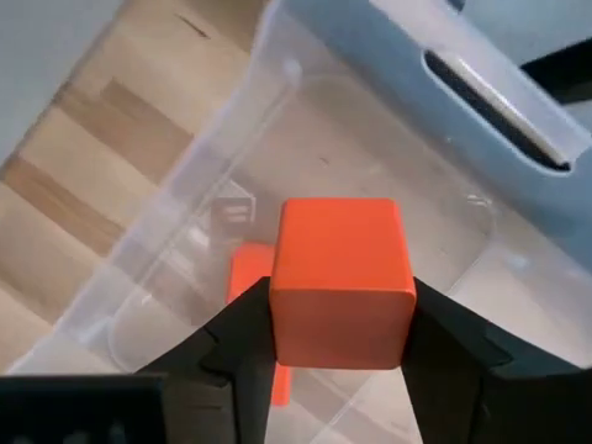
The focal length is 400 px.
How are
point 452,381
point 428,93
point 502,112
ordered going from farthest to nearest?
point 428,93, point 502,112, point 452,381

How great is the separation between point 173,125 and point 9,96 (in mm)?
74

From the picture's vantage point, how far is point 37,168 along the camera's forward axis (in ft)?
0.605

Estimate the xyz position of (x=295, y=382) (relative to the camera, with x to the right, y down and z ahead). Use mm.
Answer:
(0, 84, 209)

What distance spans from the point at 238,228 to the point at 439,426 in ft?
0.434

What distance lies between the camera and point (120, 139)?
0.599ft

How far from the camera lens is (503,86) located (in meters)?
0.113

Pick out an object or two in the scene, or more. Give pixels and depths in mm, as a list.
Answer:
- red-orange cube (342, 280): 84 mm

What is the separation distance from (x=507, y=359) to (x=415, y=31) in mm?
100

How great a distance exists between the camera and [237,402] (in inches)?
2.45

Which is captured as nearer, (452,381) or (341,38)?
(452,381)

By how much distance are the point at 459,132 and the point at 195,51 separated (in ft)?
0.388

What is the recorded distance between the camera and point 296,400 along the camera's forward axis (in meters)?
0.210

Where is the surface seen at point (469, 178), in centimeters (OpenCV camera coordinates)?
(8.0, -2.0, 18.3)

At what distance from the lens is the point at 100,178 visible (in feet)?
0.608

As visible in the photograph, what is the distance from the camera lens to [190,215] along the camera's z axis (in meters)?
0.188

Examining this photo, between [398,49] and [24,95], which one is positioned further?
[24,95]

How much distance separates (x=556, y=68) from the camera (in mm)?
185
